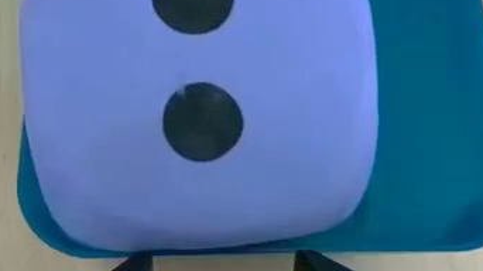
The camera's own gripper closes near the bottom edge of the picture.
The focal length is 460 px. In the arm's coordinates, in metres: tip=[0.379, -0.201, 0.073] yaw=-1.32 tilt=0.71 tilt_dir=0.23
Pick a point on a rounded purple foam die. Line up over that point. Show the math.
Rounded purple foam die: pixel (202, 91)
Spot straight below the gripper: (221, 267)
Error right in the picture ≈ -0.006 m
Error up in the picture ≈ 0.028 m
Picture right, in the arm's axes = (cos(yaw), sin(yaw)) = (cos(-1.32), sin(-1.32)) = (0.248, -0.969)
Picture up, in the arm's axes = (-sin(yaw), cos(yaw)) = (0.969, 0.248)
Move = error right × picture right + error up × picture up = -0.006 × (0.248, -0.969) + 0.028 × (0.969, 0.248) = (0.026, 0.013) m
Goal = tip + move = (0.379, -0.201) + (0.026, 0.013) = (0.405, -0.188) m
Distance to move = √(0.026² + 0.013²) = 0.029 m
Already lined up (within 0.02 m)? 0.029 ≥ 0.02, so no
